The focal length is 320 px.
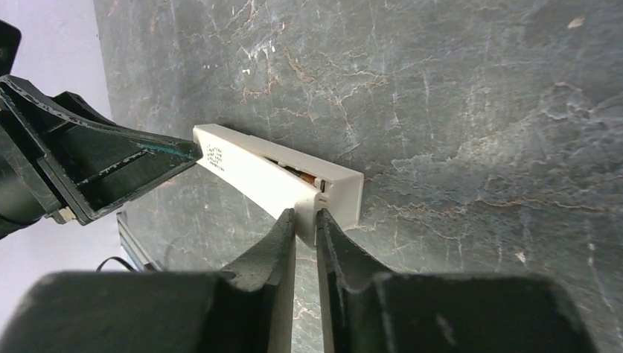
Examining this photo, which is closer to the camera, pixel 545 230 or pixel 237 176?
pixel 545 230

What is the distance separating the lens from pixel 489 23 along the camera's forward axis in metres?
0.108

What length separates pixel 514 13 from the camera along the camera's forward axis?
0.336 ft

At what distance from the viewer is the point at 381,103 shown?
0.145 m

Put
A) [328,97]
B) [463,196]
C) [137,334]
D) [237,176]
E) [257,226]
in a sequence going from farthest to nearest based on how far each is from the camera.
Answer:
[257,226] → [237,176] → [328,97] → [463,196] → [137,334]

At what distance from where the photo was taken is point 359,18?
146mm

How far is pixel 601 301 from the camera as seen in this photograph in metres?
0.099

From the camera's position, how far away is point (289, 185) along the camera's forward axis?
151 mm

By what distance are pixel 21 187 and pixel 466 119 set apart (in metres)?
0.265

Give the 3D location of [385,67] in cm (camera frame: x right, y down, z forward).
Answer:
(3.3, -4.8, 14.1)

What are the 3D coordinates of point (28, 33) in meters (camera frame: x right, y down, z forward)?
(-0.458, -0.231, 0.518)

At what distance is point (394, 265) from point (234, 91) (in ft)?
0.544

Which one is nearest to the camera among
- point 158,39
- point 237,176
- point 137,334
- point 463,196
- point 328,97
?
point 137,334

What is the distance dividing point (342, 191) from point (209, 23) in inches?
7.28

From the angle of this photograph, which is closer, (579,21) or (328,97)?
(579,21)

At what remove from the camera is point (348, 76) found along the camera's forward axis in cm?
15.6

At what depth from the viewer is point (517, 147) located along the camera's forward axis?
0.355 feet

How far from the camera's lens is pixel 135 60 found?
15.83 inches

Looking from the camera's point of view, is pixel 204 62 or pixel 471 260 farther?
pixel 204 62

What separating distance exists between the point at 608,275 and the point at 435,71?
0.284 feet

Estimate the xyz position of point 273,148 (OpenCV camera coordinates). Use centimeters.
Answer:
(-2.2, -1.6, 19.1)

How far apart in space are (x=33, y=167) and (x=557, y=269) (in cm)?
27.6

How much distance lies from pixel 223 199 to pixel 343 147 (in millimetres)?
153
